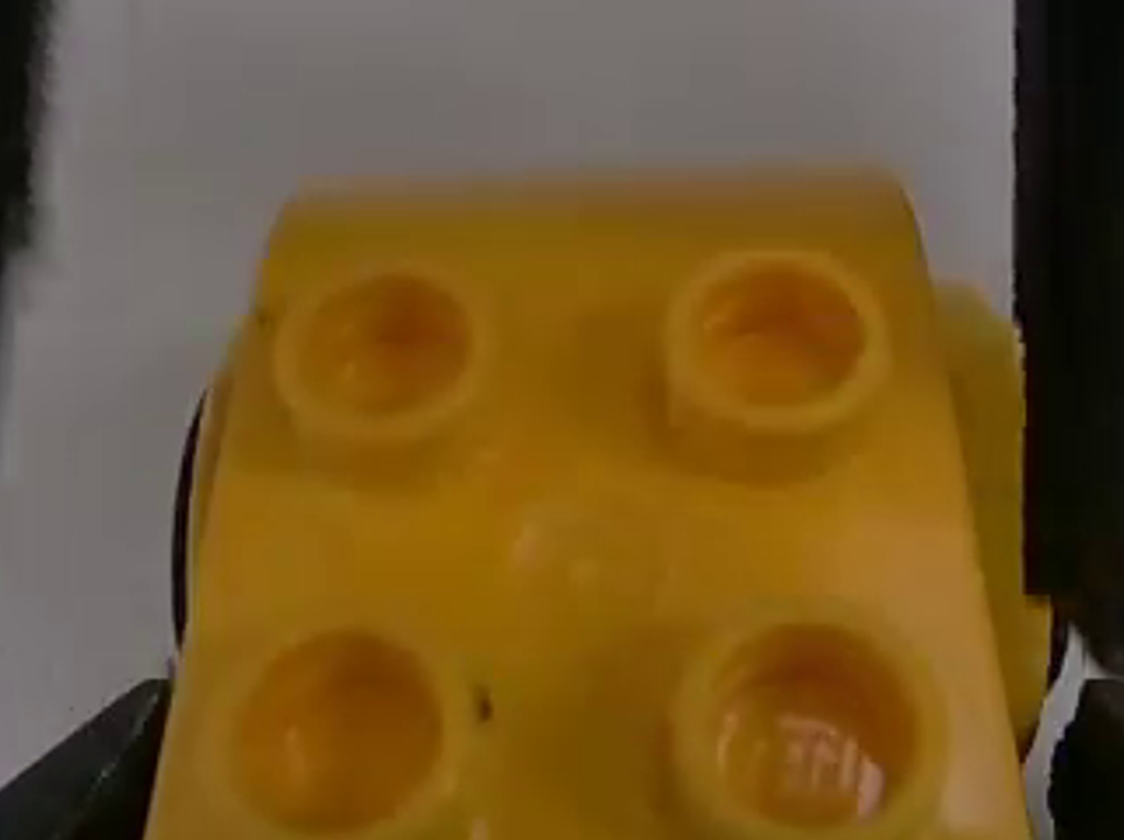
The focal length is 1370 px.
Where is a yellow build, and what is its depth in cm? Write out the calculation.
Location: (572, 572)
Opposite edges: (187, 637), (999, 637)
Size in pixels = 999 - 187 = 812 px
Actual size ≈ 3.5 cm
Distance from the camera = focal length · actual size / size in pixels = 1370 · 3.5 / 812 = 5.9 cm
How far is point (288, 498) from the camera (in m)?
0.063
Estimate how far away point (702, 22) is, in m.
0.158
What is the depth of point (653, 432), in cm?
6.3
